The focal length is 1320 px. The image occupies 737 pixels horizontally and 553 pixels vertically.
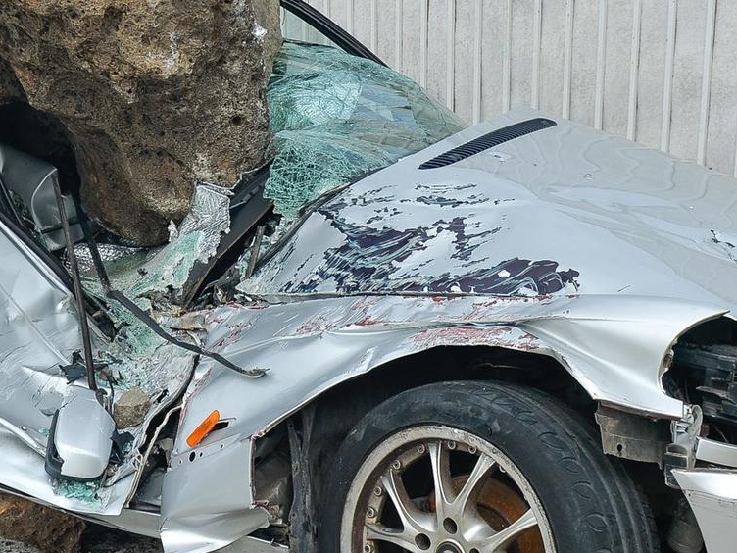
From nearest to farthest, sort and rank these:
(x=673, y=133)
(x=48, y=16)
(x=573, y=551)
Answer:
(x=573, y=551)
(x=48, y=16)
(x=673, y=133)

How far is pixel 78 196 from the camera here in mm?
3998

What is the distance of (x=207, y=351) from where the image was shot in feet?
10.4

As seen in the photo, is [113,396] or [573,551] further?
[113,396]

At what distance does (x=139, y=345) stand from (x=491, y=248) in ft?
3.55

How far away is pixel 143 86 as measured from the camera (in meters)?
3.54

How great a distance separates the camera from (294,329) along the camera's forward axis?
3.08 metres

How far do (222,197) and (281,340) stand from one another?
65 cm

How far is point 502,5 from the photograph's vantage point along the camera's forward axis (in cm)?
565

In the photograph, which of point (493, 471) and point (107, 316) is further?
point (107, 316)

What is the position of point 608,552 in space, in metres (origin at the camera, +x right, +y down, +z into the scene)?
(0.45, 0.52, 2.70)

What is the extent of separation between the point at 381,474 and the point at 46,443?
91 centimetres

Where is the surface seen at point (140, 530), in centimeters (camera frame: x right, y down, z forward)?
(-56, 62, 326)

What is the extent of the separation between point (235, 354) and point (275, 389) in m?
0.18

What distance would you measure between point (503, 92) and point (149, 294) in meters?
2.60

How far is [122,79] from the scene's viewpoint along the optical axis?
3530 millimetres

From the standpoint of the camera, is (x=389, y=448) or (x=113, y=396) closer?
(x=389, y=448)

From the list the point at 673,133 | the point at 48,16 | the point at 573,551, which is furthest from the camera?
the point at 673,133

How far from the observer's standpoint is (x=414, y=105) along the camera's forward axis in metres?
4.12

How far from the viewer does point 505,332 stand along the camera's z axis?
2.79 metres

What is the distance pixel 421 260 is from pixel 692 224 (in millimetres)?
662

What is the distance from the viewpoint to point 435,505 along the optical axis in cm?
292

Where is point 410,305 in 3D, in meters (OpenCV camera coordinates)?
(0.09, 0.06, 2.95)
